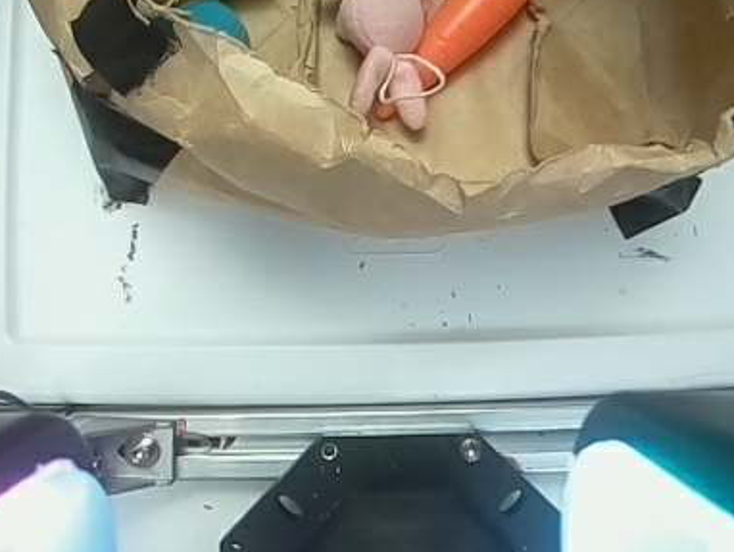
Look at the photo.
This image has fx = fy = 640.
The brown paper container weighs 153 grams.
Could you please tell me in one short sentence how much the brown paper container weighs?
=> The brown paper container weighs 153 grams.
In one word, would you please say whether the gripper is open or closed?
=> Open
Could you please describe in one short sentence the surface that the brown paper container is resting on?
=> It is resting on a smooth white surface with some dark marks.
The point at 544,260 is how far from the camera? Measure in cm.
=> About 29.5 cm.
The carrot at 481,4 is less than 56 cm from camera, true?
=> Yep
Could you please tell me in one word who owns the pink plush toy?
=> Unknown
